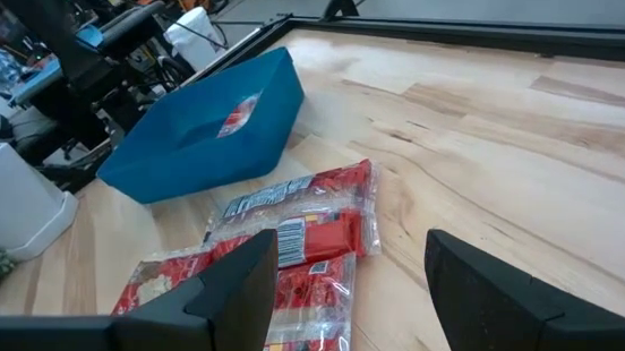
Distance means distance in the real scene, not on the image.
The distance separating pixel (34,28) and pixel (324,74) is roughly 45 centimetres.
The distance separating pixel (227,164) and pixel (84,90) is roughly 41 centimetres.
The distance separating pixel (508,101) and pixel (479,139) is roughly 5 centimetres.
By my estimate, pixel (298,275) is 26 centimetres from the camera.
Of pixel (227,164) and pixel (479,139), the one nearer the lens is pixel (479,139).
Looking through the camera, pixel (324,74) is about 55 centimetres away.
Comparing pixel (84,90) with pixel (508,101), the object at greater depth is pixel (84,90).
